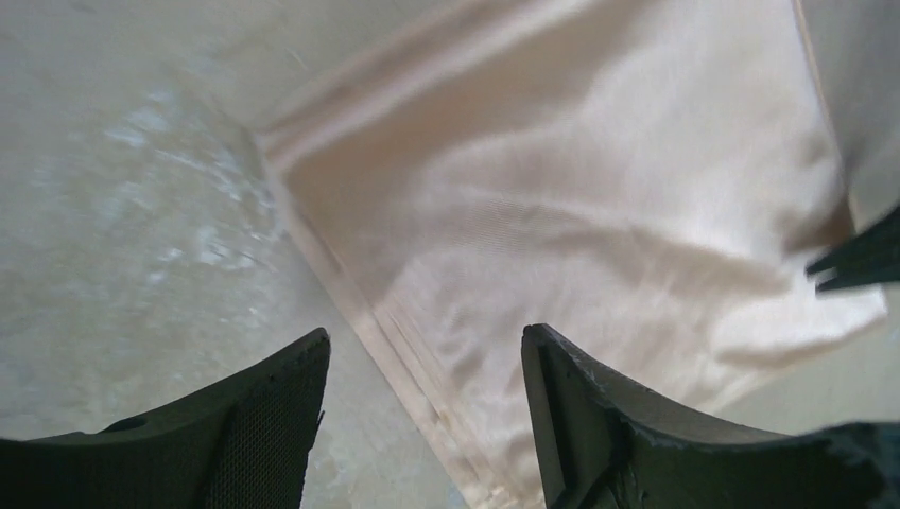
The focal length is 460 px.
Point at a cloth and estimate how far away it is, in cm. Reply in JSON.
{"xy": [560, 167], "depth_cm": 21.3}
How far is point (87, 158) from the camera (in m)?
0.173
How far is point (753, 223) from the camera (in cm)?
24.3
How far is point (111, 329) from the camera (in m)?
0.190
